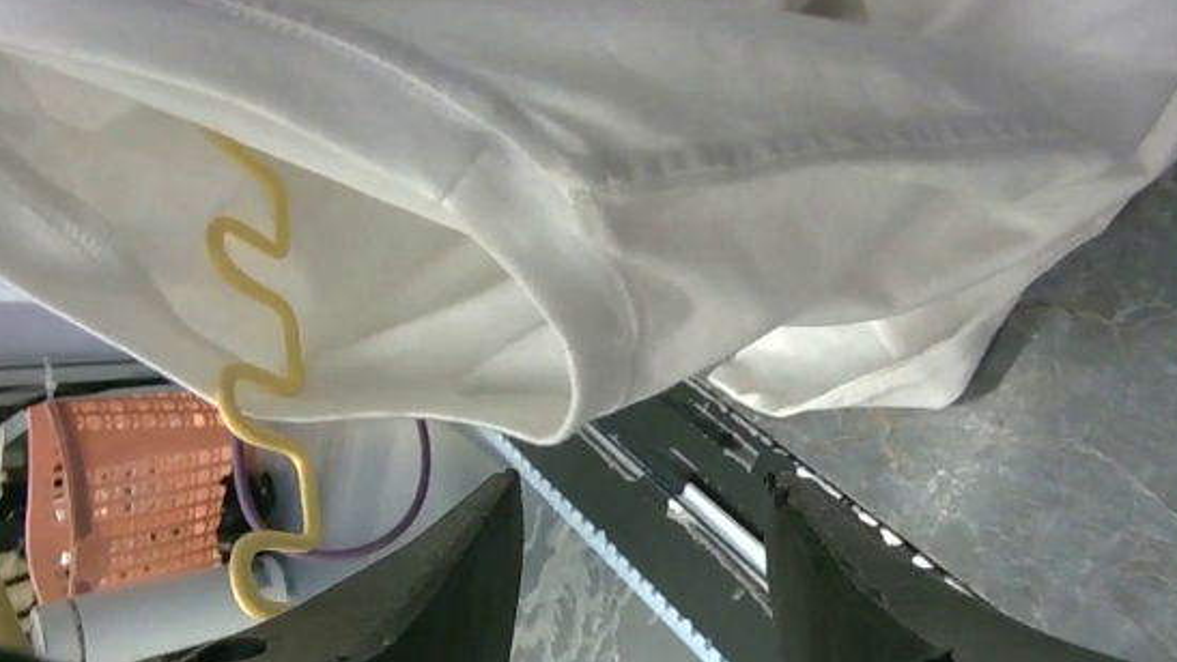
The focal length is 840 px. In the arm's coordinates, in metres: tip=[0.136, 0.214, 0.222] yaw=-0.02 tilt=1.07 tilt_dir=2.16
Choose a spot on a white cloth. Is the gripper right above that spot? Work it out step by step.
White cloth: pixel (573, 190)
Where the gripper would land: (1078, 416)
Gap right in the picture ≈ -0.022 m
Gap up in the picture ≈ 0.058 m
Picture right, in the arm's axes = (cos(yaw), sin(yaw)) = (cos(-0.02), sin(-0.02)) = (1.000, -0.020)
Picture up, in the arm's axes = (-sin(yaw), cos(yaw)) = (0.020, 1.000)
Move = gap right · picture right + gap up · picture up = -0.022 · (1.000, -0.020) + 0.058 · (0.020, 1.000) = (-0.021, 0.058) m
New position = tip + move = (0.136, 0.214) + (-0.021, 0.058) = (0.115, 0.272) m
Length of the move = √((-0.021)² + 0.058²) = 0.062 m
Lined up (within 0.02 m)? 0.062 ≥ 0.02, so no
